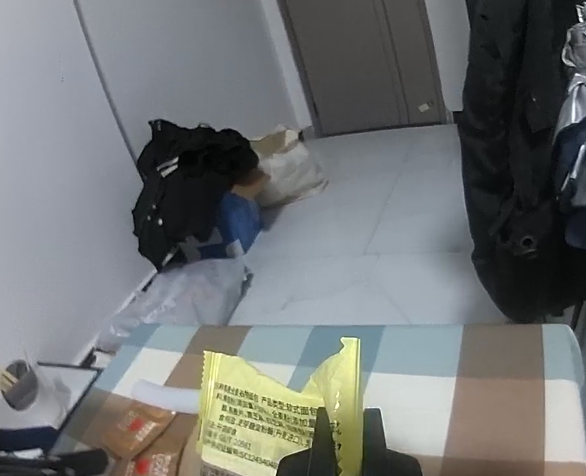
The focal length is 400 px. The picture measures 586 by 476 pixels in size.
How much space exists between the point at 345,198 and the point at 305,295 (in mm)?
622

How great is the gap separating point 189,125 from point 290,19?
46.18 inches

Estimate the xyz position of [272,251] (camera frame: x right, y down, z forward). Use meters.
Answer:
(-0.073, 0.048, 1.430)

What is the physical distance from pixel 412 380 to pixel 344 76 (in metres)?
2.414

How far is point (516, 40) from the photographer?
29.6 centimetres

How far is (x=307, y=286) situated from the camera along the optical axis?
1176 mm

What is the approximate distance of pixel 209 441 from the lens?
0.417 ft

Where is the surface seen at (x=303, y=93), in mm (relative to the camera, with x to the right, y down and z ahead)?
(42, -952, 2512)

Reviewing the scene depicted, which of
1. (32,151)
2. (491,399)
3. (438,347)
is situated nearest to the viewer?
(491,399)

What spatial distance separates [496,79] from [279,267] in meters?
1.058

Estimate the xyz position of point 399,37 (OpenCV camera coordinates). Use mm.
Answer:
(569, -1213, 2114)

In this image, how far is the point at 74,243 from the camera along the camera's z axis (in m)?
1.132

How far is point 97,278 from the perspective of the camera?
1194mm

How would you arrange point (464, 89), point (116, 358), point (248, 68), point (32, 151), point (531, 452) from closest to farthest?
1. point (531, 452)
2. point (464, 89)
3. point (116, 358)
4. point (32, 151)
5. point (248, 68)

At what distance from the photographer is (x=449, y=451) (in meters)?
0.203

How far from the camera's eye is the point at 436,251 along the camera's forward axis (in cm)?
112.8

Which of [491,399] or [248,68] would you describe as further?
[248,68]

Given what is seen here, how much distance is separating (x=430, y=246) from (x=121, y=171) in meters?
1.065

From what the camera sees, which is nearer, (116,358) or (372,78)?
(116,358)

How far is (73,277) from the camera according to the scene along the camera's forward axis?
3.659ft

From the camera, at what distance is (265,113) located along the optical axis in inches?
88.81

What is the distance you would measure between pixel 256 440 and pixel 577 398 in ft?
0.693

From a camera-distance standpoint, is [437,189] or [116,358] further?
[437,189]
